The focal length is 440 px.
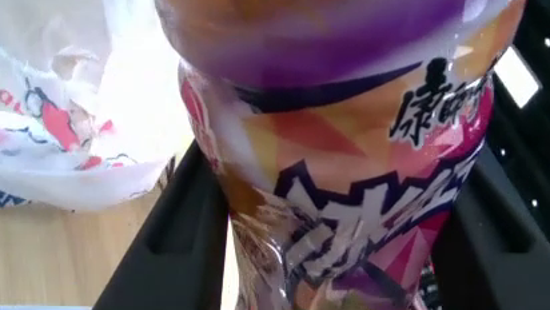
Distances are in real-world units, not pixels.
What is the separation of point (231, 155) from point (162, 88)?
13.16 inches

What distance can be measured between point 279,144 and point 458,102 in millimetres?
30

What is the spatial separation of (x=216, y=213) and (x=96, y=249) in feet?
0.928

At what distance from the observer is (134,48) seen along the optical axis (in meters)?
0.403

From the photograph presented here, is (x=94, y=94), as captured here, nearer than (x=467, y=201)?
No

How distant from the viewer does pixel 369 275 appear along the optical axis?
0.090 meters

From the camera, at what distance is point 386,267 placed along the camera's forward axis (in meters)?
0.090

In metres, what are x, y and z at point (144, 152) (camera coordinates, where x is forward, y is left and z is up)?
(0.351, 0.103, 0.001)

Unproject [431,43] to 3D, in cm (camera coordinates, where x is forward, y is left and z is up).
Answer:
(6.2, -2.3, 1.6)

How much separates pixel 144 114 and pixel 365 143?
33.6 centimetres

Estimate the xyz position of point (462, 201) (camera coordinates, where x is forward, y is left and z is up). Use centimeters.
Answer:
(8.9, -3.9, -1.0)

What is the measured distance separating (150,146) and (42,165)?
0.123 meters

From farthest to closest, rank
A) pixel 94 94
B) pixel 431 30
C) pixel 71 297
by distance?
pixel 94 94
pixel 71 297
pixel 431 30

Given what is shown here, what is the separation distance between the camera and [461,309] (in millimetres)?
84

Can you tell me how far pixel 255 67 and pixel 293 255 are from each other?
0.132 ft

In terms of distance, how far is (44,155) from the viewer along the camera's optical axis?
23.3 centimetres

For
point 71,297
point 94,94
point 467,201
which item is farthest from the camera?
point 94,94

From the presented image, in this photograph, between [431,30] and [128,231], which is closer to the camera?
[431,30]

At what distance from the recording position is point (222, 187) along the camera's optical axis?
94mm

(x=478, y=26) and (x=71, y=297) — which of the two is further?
(x=71, y=297)

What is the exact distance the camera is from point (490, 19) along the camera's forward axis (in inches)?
2.49

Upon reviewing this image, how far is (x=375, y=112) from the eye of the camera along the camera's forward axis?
6.8 cm

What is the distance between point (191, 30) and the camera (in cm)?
6.6
